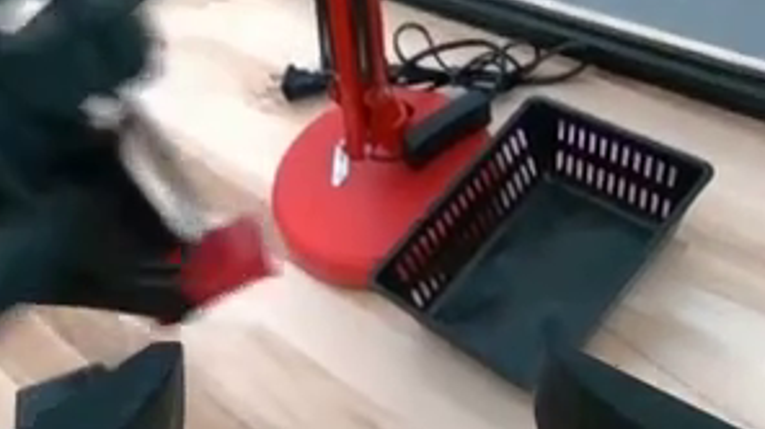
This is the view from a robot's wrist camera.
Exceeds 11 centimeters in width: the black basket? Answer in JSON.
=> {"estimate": true}
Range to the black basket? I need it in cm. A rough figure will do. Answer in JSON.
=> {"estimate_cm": 49}
